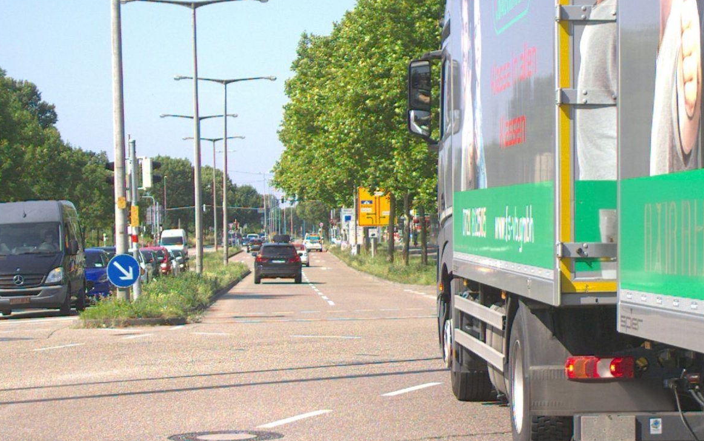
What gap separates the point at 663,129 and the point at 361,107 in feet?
232

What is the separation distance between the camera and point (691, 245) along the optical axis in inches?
311

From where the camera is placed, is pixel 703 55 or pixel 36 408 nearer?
pixel 703 55

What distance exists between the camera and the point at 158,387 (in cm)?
2017

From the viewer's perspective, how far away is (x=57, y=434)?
15846 millimetres

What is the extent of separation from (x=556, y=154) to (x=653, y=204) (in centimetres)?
199

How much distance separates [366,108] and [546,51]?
68.2 metres

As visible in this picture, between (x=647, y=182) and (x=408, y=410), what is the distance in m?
8.59

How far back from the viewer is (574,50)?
10.5 m

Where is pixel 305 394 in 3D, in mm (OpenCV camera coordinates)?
(-425, 1578, 18912)

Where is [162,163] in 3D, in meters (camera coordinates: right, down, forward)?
(-3.63, -1.08, 39.74)

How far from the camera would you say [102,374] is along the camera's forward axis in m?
22.3

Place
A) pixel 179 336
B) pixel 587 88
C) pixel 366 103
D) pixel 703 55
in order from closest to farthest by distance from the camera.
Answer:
pixel 703 55 → pixel 587 88 → pixel 179 336 → pixel 366 103

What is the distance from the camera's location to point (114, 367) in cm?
2331

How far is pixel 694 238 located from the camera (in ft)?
25.8

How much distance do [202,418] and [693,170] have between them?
9.43 meters

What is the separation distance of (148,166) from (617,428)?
29.8 metres

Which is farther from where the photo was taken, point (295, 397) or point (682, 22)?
point (295, 397)

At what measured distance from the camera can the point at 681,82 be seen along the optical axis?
820cm

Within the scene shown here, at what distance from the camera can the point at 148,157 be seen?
39.8 metres

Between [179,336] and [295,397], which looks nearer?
[295,397]

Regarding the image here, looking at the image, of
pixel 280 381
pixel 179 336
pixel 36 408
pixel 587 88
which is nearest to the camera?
pixel 587 88

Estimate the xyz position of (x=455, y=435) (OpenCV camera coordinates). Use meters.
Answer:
(0.76, 1.56, 15.14)
